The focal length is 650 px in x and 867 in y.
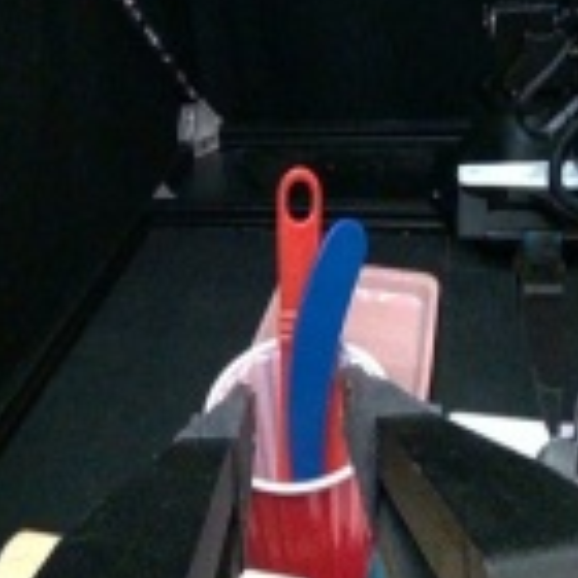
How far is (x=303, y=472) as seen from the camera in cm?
34.7

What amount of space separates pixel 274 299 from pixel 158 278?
0.14 m

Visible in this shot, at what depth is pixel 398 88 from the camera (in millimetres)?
789

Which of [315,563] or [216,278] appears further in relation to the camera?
[216,278]

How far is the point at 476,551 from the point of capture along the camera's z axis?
2.98 inches

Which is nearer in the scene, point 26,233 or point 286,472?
point 286,472

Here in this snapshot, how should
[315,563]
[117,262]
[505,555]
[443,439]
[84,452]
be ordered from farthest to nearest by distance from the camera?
[117,262] > [84,452] > [315,563] > [443,439] > [505,555]

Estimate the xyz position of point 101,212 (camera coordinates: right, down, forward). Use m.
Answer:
(-0.188, -0.057, 0.647)

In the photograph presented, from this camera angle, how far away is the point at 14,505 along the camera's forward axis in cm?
45.9

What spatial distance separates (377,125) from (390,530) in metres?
0.71

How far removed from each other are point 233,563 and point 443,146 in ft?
2.27

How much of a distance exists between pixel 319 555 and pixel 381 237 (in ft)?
1.21

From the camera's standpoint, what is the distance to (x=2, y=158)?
51.4 centimetres

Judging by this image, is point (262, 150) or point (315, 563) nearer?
point (315, 563)

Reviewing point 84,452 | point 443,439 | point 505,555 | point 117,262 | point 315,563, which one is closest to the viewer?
point 505,555

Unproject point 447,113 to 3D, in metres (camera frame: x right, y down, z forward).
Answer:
(0.193, -0.160, 0.789)

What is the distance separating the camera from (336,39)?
78.2 cm

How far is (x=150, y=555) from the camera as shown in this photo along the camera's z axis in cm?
8.0

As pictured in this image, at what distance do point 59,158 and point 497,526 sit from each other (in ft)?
1.85

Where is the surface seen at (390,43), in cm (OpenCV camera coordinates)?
(12.0, -21.9, 76.9)

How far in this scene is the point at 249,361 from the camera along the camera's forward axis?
0.36 metres

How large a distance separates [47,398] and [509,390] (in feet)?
1.21

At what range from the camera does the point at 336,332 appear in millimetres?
346
